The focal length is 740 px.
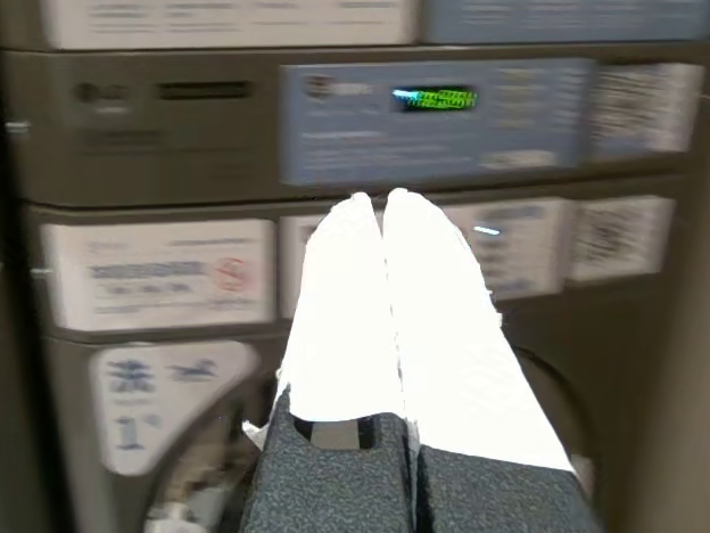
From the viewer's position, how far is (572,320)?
2.648 feet

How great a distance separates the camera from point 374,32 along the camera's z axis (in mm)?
607

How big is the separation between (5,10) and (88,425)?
0.39m

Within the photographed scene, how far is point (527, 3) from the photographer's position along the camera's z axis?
634mm

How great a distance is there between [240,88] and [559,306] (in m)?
0.41

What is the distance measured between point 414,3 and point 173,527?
57.7 centimetres

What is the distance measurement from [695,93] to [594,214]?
0.15 metres

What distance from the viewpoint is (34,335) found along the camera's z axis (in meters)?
0.72

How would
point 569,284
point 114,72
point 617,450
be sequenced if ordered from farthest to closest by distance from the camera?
1. point 617,450
2. point 569,284
3. point 114,72

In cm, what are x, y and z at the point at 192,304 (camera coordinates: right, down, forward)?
(-15.1, 3.4, 67.6)

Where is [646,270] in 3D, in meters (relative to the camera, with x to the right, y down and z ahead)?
(0.311, 0.003, 0.808)

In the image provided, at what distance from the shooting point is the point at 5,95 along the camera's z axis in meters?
0.59

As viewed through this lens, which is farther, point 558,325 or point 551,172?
point 558,325

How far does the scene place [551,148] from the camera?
0.70 meters

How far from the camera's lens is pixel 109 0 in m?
0.55

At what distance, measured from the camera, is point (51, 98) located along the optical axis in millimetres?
577

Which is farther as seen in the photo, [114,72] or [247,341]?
[247,341]

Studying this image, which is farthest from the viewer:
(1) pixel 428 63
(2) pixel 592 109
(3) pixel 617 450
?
(3) pixel 617 450

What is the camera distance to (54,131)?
1.934 feet

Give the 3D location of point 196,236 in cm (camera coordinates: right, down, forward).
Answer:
(-14.2, -2.7, 64.9)

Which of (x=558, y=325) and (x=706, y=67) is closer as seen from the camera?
(x=706, y=67)

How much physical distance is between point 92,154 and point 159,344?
191 mm

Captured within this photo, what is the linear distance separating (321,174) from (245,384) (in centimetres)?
22.5
